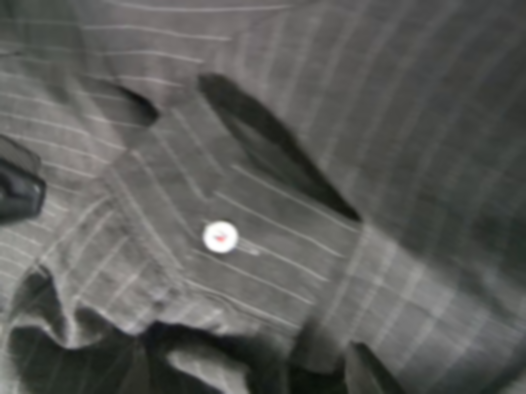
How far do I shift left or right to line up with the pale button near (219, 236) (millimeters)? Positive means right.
-8
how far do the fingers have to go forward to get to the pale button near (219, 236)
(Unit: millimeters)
46
